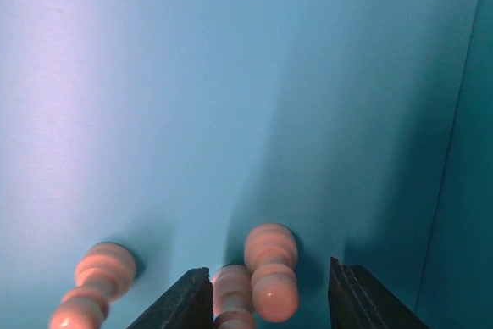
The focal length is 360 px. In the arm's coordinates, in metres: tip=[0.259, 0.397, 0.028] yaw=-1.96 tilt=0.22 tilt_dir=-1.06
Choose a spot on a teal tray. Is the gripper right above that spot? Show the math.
Teal tray: pixel (166, 79)
Where the gripper would land: (279, 287)
Error right in the image ≈ -0.026 m
Error up in the image ≈ 0.053 m
Image right, in the arm's axes = (cos(yaw), sin(yaw)) = (cos(-1.96), sin(-1.96)) = (-0.379, -0.925)
Image up, in the arm's axes = (-sin(yaw), cos(yaw)) = (0.925, -0.379)
Move = error right * image right + error up * image up = -0.026 * (-0.379, -0.925) + 0.053 * (0.925, -0.379) = (0.059, 0.004) m
Goal = tip + move = (0.259, 0.397) + (0.059, 0.004) = (0.318, 0.401) m
Distance to move = sqrt(0.059^2 + 0.004^2) = 0.059 m
Lined up (within 0.02 m)? 0.059 >= 0.02, so no
